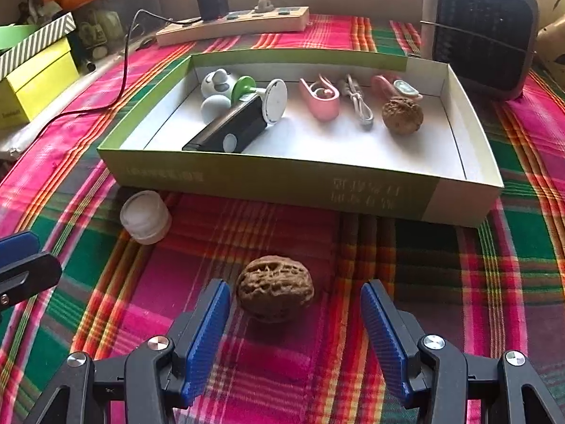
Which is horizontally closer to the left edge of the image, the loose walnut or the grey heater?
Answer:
the loose walnut
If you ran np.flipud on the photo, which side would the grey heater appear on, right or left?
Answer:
right
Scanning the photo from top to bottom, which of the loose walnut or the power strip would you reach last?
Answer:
the loose walnut
